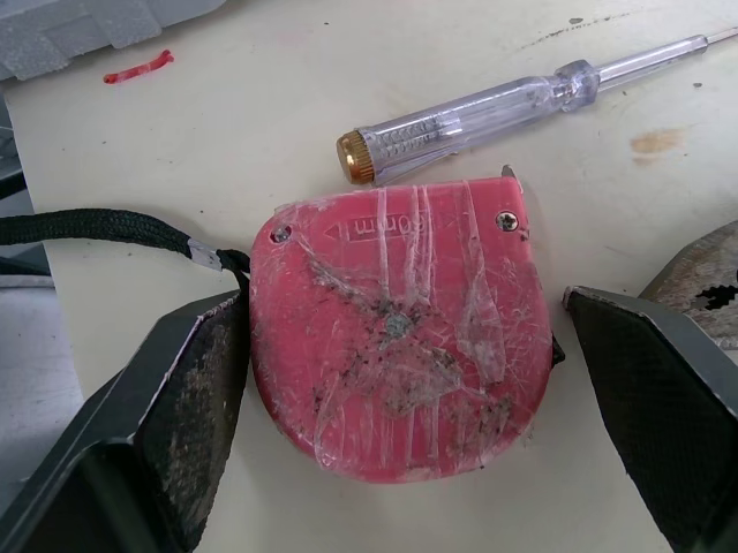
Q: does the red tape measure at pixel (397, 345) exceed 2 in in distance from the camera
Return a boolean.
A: True
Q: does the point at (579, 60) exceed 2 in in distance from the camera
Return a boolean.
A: True
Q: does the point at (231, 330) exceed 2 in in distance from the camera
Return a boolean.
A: True
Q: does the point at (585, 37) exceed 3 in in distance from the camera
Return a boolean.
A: True
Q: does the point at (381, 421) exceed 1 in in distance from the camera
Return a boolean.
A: True
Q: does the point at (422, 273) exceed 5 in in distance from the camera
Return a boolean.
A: False
